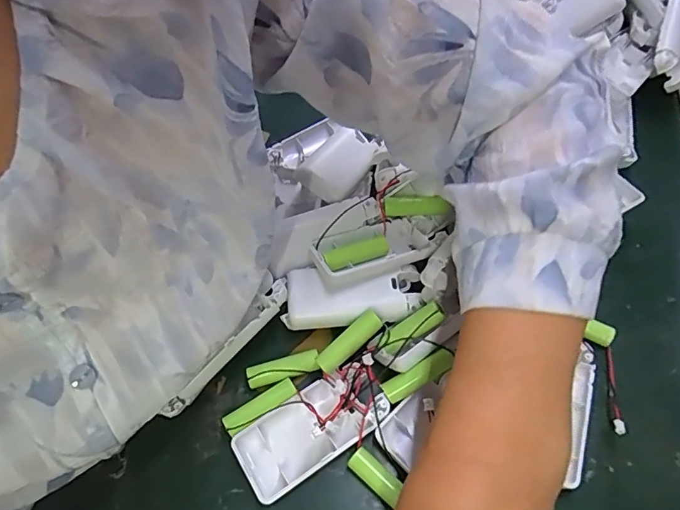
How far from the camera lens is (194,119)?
0.22 metres

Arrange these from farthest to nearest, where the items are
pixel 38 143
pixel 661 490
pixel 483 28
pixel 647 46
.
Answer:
pixel 647 46, pixel 661 490, pixel 483 28, pixel 38 143

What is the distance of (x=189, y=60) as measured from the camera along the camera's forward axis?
20.5cm

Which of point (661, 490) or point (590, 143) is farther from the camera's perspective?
point (661, 490)

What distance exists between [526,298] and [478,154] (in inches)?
3.37

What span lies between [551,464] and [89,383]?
230mm

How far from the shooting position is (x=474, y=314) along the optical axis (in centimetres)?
22.7

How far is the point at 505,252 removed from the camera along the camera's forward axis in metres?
0.23

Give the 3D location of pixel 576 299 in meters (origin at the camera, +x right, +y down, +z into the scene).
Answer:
(0.110, 0.021, 0.222)

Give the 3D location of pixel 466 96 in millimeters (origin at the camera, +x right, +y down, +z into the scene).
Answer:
(62, -77, 233)

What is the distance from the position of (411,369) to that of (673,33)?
1.288 feet

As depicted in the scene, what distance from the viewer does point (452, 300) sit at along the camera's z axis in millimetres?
331

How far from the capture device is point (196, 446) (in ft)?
0.99

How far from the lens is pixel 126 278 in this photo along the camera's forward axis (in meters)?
0.25

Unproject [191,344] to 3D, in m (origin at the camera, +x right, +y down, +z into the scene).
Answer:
(-0.084, 0.051, 0.270)

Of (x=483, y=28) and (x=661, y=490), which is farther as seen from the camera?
(x=661, y=490)

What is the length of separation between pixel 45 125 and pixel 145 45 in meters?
0.05

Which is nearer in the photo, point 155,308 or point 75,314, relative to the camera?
point 75,314

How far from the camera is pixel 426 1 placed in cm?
20.9

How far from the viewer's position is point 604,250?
0.23 m

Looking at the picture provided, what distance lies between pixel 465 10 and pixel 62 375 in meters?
0.27

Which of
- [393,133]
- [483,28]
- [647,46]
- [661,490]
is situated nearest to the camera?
[483,28]

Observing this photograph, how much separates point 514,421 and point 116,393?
202 mm
